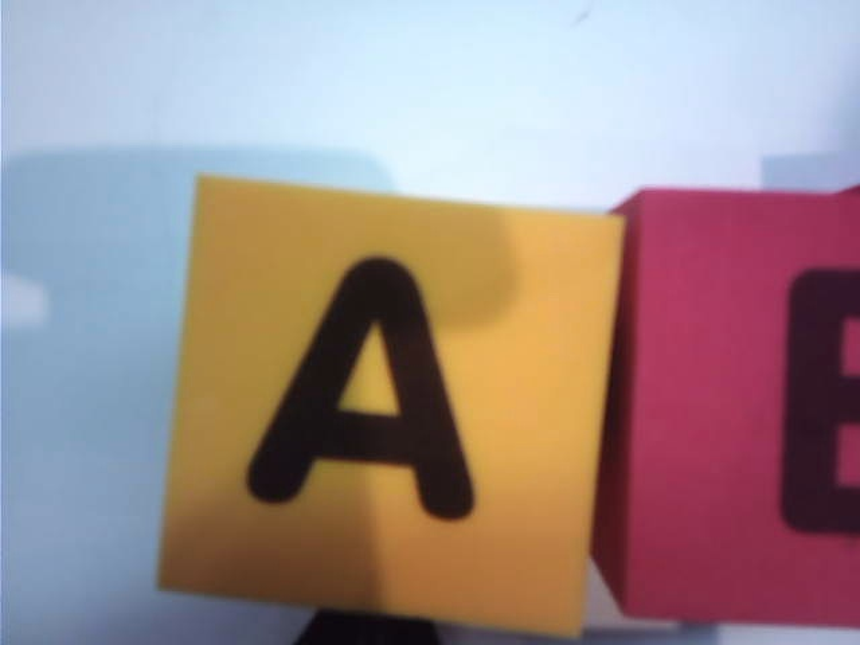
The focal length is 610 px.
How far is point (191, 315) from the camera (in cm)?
7.1
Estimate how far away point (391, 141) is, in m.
0.12
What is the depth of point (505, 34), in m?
0.12
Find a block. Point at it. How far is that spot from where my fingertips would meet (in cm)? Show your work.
Where the fingertips would meet: pixel (381, 568), depth ≈ 9.5 cm
Block: pixel (395, 362), depth ≈ 7.0 cm
Ahead = object depth − fingertip depth = 7.0 − 9.5 = -2.5 cm
Right of the fingertips ≈ 0.4 cm
Down from the fingertips ≈ -3.4 cm
Distance = √(ahead² + right² + down²) = √((-2.5)² + 0.4² + (-3.4)²) = 4.2 cm
